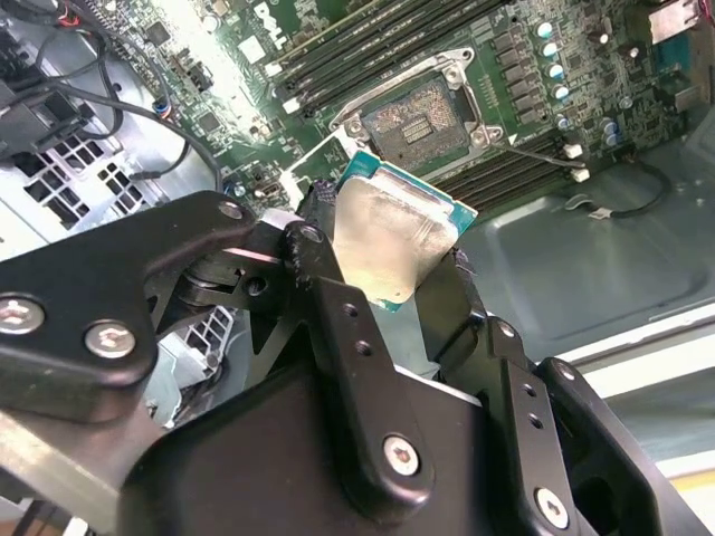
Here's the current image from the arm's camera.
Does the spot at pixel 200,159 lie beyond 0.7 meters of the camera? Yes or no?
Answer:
No.
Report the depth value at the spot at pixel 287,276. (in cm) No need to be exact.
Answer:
10
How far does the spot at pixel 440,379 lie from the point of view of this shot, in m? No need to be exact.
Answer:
0.12
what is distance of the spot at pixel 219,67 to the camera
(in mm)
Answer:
280
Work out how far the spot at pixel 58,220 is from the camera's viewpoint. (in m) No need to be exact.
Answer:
0.26
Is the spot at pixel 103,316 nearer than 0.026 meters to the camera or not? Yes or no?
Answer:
No.
